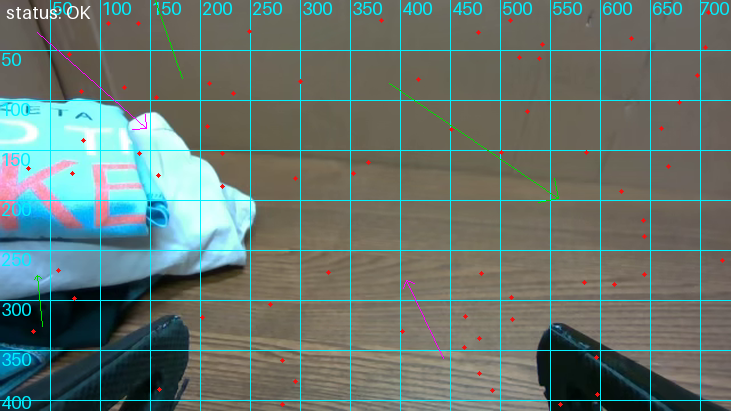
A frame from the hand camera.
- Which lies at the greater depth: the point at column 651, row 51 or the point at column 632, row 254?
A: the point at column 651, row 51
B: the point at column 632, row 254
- A
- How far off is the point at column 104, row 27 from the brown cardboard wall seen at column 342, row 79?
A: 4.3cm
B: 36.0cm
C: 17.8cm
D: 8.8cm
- B
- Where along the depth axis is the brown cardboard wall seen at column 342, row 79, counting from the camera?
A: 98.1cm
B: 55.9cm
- B
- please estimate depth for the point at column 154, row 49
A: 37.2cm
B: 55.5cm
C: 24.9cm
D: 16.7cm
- B
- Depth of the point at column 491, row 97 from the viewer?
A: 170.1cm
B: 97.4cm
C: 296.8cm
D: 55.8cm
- D
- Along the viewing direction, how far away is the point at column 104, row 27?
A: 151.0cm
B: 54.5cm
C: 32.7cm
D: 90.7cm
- B
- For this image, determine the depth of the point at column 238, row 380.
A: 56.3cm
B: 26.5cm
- B
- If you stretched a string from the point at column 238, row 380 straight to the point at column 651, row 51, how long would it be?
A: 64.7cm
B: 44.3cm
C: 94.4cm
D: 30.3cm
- A
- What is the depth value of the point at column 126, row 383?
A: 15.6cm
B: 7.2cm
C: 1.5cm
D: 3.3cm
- B
